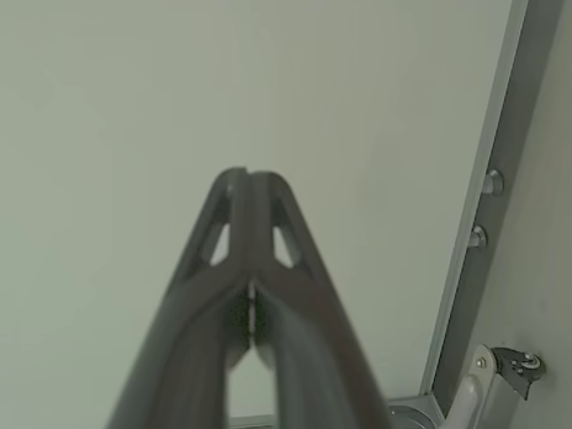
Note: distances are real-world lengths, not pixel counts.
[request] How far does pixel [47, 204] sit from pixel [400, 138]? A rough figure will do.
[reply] roughly 45 centimeters
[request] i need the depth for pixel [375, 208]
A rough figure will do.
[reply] roughly 84 centimeters
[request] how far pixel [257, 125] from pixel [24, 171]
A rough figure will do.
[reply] roughly 29 centimeters
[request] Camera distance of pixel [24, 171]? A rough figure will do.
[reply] roughly 70 centimeters
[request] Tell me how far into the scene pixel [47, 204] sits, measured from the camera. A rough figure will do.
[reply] roughly 73 centimeters
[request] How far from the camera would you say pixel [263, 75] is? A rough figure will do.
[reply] roughly 69 centimeters
